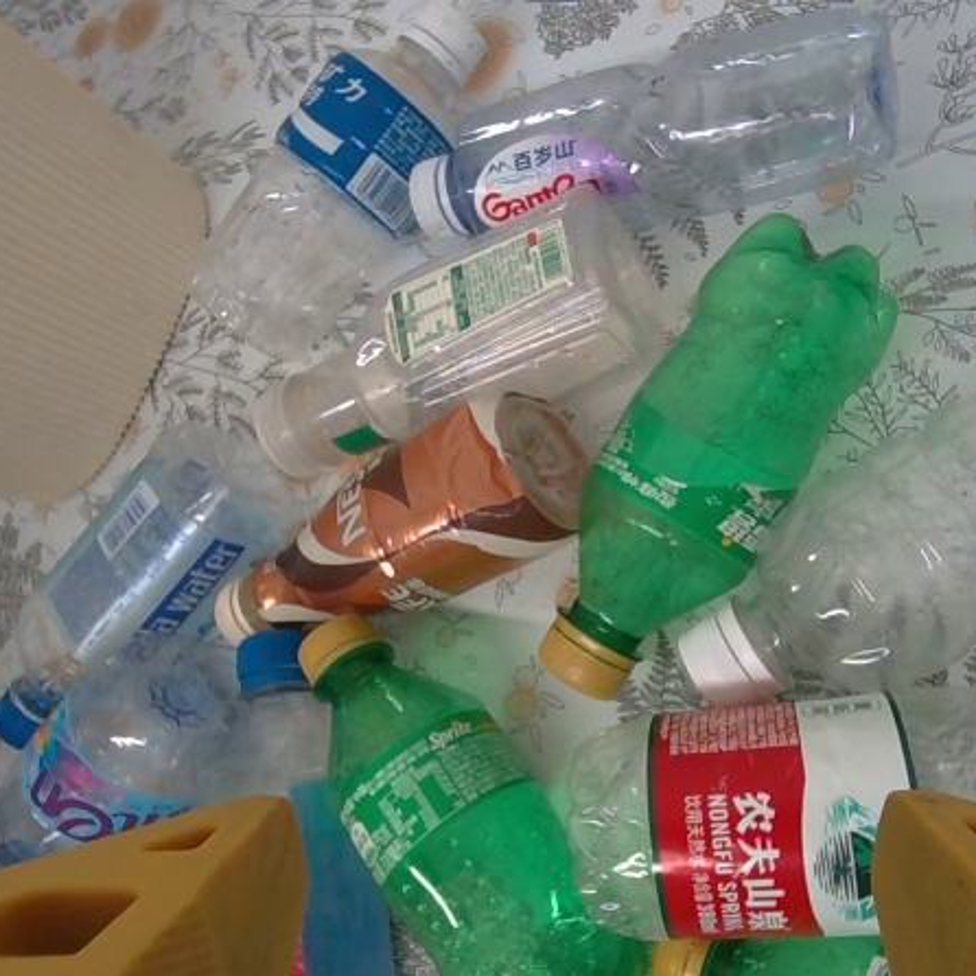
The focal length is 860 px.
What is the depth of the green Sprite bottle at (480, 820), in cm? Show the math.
Real span ≈ 5.7 cm
Opposite edges: (381, 888), (537, 783)
Span in pixels = √((537 - 381)² + (888 - 783)²) = 188 px
Distance from the camera = focal length · real span / span in pixels = 860 · 5.7 / 188 = 26.1 cm
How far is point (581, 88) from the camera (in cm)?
30.4
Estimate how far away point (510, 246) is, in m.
0.29
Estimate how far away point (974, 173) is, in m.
0.30
